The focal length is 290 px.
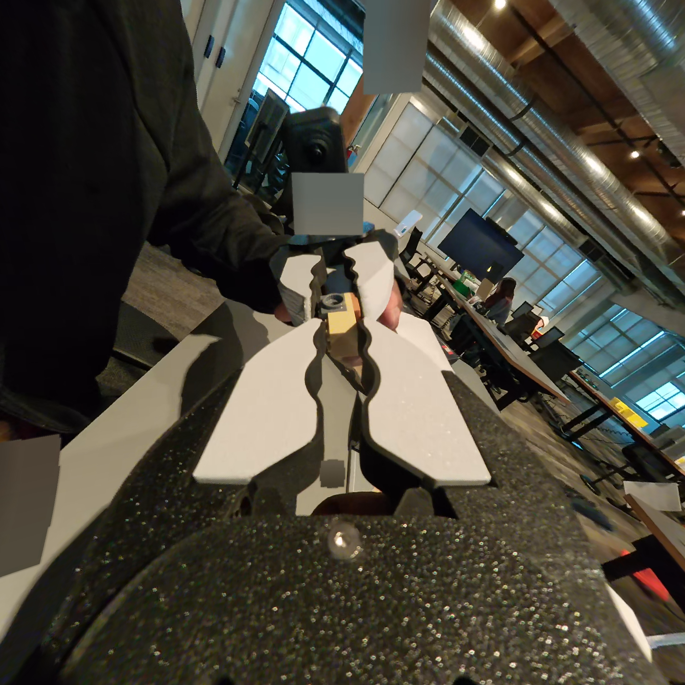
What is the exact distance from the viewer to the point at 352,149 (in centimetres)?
264.6

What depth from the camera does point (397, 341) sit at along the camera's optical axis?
0.109m

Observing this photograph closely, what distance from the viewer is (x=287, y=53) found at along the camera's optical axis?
452.4 centimetres

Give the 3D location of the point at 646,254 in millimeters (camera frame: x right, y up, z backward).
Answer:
(4932, 1432, -4660)

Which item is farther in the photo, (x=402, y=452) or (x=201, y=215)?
(x=201, y=215)

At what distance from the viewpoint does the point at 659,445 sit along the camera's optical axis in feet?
10.005

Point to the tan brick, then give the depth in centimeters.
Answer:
(343, 330), 13.4 centimeters

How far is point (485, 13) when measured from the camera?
3361 millimetres

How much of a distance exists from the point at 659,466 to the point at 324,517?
5305 millimetres

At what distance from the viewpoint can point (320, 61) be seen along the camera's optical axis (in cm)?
462.6

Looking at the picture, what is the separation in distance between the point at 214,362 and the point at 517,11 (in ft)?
15.404

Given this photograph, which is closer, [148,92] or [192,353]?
[148,92]

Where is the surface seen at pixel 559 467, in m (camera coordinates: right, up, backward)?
(2.420, -1.390, -3.204)

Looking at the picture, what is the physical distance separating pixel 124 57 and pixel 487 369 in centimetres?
312.8

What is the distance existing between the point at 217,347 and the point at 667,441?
14.788 feet

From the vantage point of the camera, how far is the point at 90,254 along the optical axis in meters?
0.217

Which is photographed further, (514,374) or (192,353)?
(514,374)

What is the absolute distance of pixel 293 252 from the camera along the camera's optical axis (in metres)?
0.226
